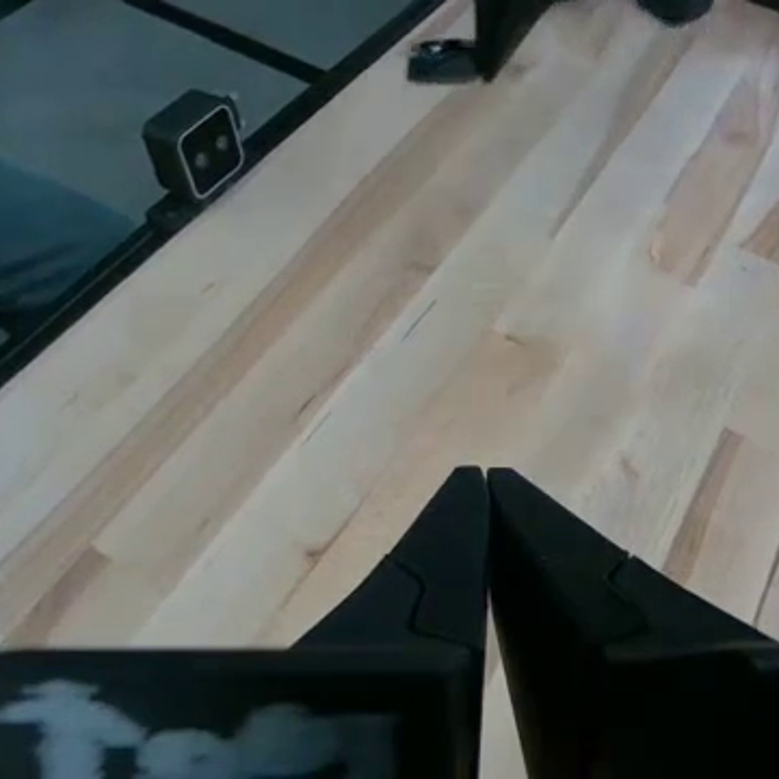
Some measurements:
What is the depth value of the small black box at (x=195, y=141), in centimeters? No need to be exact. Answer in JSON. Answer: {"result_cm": 39}
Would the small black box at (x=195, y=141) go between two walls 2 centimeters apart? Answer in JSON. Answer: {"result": false}
